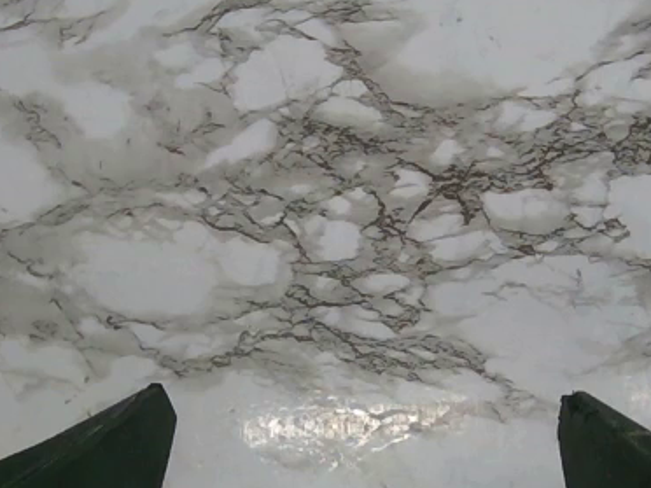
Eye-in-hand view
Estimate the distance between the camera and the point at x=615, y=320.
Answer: around 0.296 m
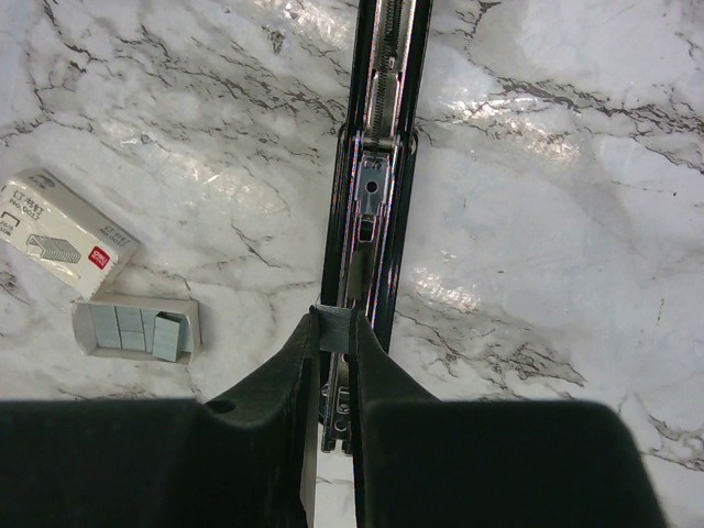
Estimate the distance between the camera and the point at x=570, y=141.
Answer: around 0.171 m
